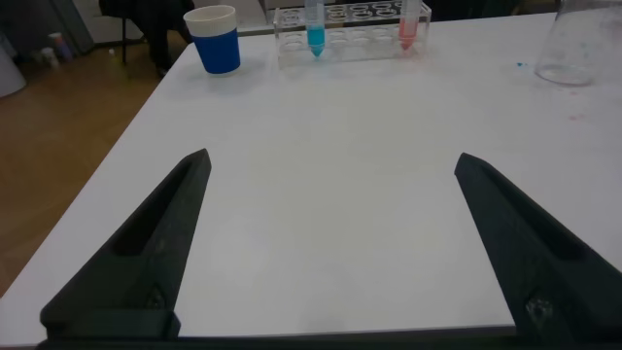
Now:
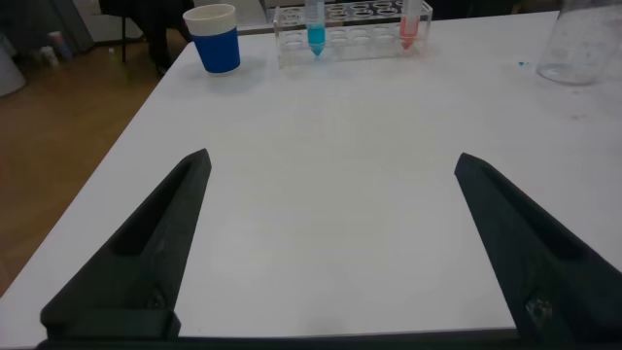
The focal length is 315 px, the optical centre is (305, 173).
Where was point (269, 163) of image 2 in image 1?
[269, 163]
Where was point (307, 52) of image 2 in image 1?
[307, 53]
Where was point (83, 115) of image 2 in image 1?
[83, 116]
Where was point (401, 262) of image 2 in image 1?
[400, 262]
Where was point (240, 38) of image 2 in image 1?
[240, 39]
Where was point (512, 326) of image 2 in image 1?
[511, 324]
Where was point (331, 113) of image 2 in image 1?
[331, 113]
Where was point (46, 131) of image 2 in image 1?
[46, 132]
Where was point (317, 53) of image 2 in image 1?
[317, 54]
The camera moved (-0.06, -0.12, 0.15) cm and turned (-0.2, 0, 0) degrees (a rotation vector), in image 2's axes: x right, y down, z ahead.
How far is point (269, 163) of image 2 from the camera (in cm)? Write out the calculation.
Same point in image 1: (269, 163)
Lens distortion: small
Without the rotation = (269, 163) rotated by (0.2, 0, 0) degrees = (269, 162)
Disparity in y = 162 - 163 = -1 px, too small to triangulate
Depth by eye ≈ 34.0 cm
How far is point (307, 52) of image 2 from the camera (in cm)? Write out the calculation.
Same point in image 1: (307, 53)
Lens distortion: small
Without the rotation = (307, 53) rotated by (0.2, 0, 0) degrees = (307, 52)
Disparity in x = 307 - 307 = 0 px, too small to triangulate
Depth by eye ≈ 51.6 cm
